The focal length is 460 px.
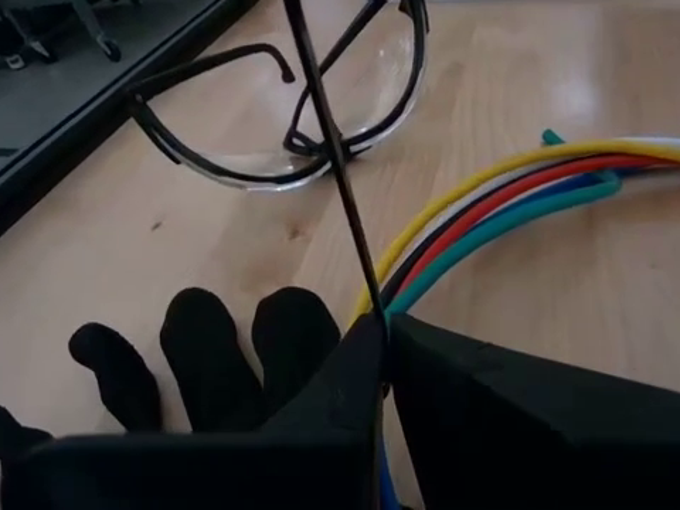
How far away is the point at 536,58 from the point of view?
0.261 meters

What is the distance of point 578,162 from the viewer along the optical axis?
17.5cm

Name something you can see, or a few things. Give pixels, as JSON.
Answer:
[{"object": "cables", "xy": [558, 173]}, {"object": "zip tie", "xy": [344, 184]}]

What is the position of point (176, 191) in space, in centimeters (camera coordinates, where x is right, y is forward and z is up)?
(-8.4, 23.7, 3.2)

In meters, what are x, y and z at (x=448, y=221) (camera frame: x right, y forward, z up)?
(0.041, 0.171, 0.012)

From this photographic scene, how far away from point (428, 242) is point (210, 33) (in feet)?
1.038

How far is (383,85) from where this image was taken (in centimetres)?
26.9

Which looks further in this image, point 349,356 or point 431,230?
point 431,230

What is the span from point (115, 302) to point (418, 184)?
0.452ft

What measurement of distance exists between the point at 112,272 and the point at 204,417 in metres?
0.102

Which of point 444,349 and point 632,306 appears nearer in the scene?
point 444,349

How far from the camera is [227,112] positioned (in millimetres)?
288

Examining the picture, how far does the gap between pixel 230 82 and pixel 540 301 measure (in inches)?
10.16

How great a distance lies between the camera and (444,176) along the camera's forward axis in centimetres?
20.4

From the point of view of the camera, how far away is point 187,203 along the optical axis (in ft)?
0.746

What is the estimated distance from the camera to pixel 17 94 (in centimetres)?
275.2

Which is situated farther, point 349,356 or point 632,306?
point 632,306

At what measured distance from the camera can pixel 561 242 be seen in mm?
165
